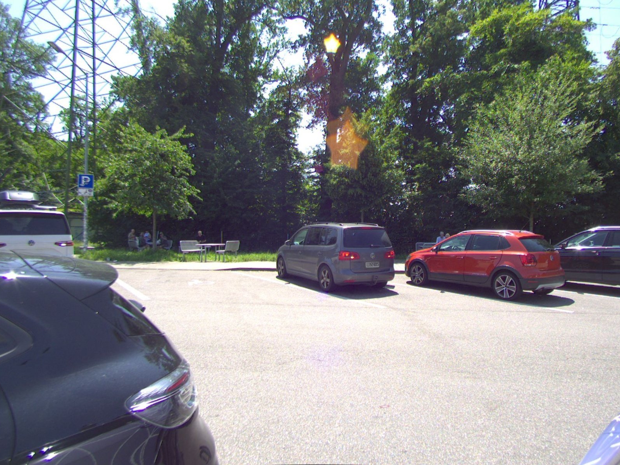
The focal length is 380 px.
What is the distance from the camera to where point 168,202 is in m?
18.3

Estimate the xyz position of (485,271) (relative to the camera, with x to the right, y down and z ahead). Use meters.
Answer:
(3.98, 0.84, 8.64)

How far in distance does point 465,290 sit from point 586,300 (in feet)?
7.88

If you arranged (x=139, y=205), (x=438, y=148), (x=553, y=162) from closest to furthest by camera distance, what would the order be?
1. (x=553, y=162)
2. (x=139, y=205)
3. (x=438, y=148)

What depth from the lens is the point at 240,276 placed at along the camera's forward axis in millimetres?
11739

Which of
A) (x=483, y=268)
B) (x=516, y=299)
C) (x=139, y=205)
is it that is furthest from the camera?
(x=139, y=205)

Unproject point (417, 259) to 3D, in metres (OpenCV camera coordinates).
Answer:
(2.90, 0.69, 10.27)

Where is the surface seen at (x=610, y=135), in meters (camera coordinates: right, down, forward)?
(17.05, -5.33, 21.43)

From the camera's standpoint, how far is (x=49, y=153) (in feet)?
182

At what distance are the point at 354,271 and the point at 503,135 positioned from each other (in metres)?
13.4

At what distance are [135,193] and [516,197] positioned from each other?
56.2 feet

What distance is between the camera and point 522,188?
17084 millimetres

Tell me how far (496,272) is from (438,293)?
4.37ft

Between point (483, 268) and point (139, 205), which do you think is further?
point (139, 205)

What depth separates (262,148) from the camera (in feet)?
90.0

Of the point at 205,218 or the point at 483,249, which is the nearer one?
the point at 483,249

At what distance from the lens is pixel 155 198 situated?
17776 mm

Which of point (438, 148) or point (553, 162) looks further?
point (438, 148)

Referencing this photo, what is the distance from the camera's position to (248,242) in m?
28.5

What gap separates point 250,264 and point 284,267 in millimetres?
3172

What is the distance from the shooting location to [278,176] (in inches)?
1101

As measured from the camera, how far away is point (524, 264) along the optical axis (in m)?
7.94

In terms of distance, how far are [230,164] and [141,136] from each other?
965cm
